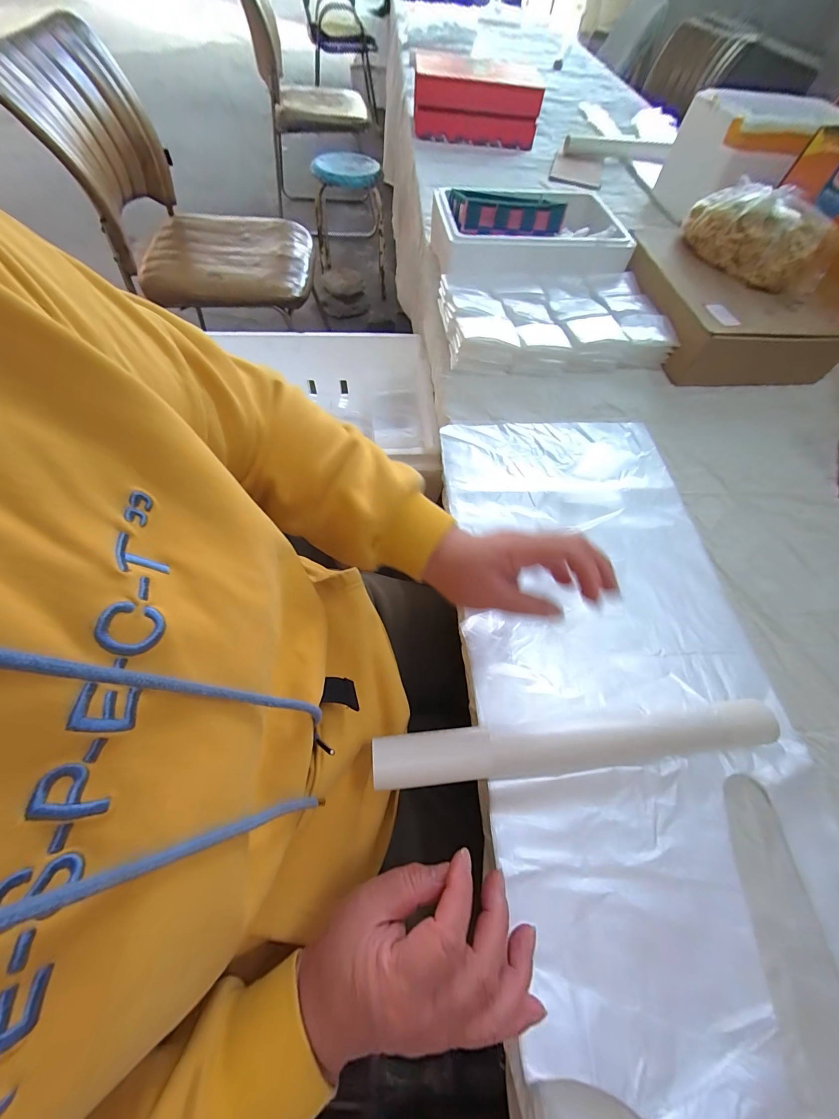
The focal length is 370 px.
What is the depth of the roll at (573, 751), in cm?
32.3
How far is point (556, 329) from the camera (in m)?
0.577
